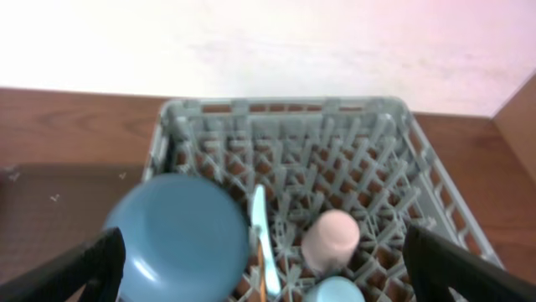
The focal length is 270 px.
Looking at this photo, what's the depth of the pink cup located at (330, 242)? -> 35.7 centimeters.
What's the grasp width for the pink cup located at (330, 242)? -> 6.5 centimeters.
